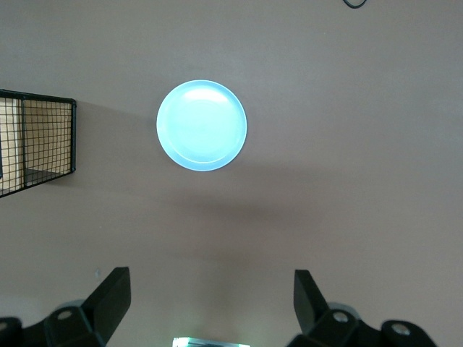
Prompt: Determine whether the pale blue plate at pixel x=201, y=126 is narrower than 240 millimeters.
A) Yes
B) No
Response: A) Yes

